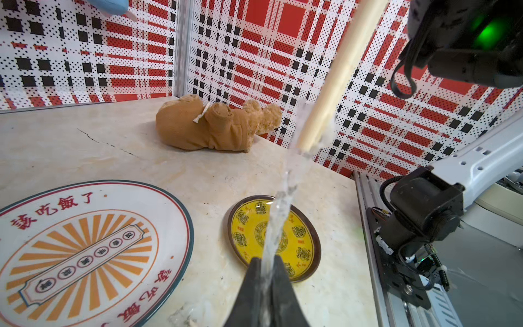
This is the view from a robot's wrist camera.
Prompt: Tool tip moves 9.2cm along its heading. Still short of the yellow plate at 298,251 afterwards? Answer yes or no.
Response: Yes

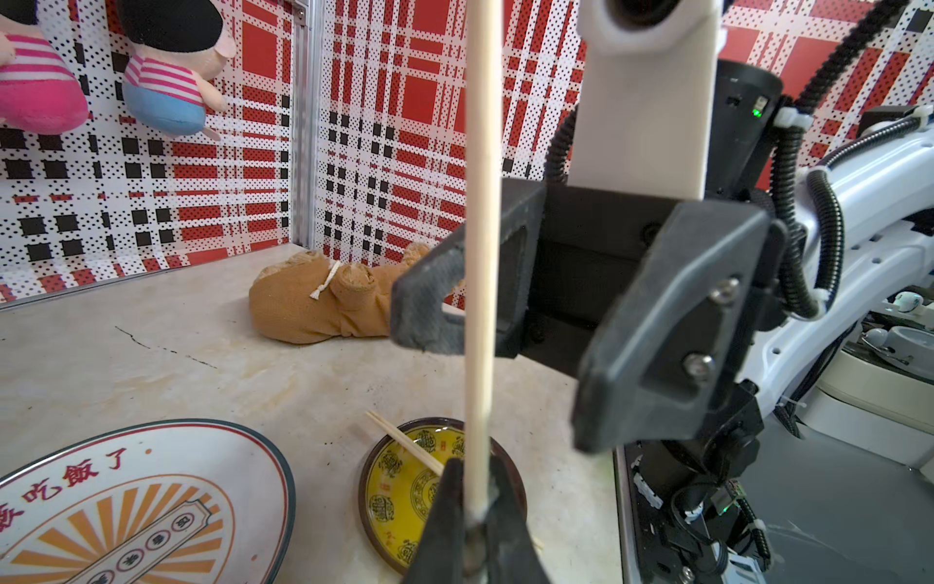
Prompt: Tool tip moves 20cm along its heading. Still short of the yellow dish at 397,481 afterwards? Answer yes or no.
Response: No

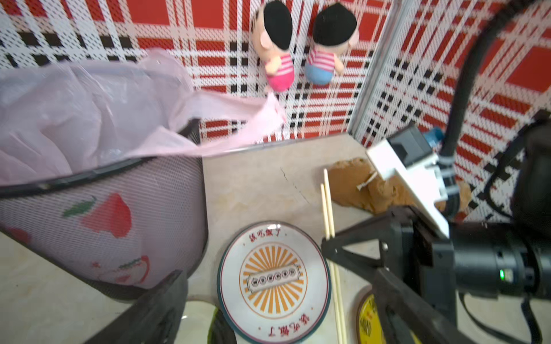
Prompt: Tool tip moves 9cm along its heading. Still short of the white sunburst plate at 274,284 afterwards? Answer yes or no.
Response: Yes

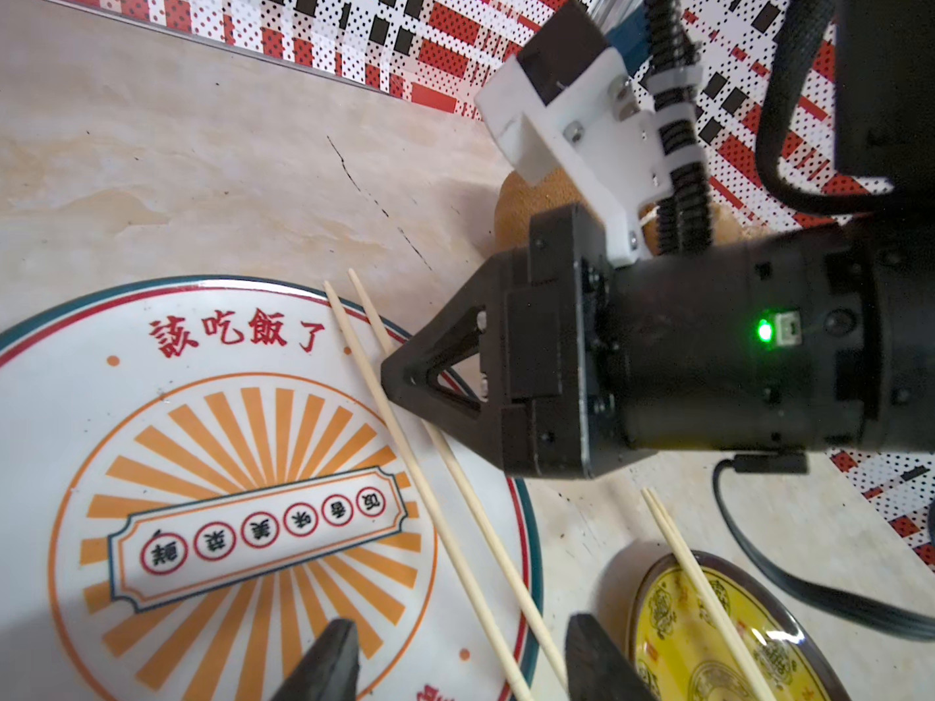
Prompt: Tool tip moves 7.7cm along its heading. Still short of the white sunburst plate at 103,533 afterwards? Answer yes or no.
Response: No

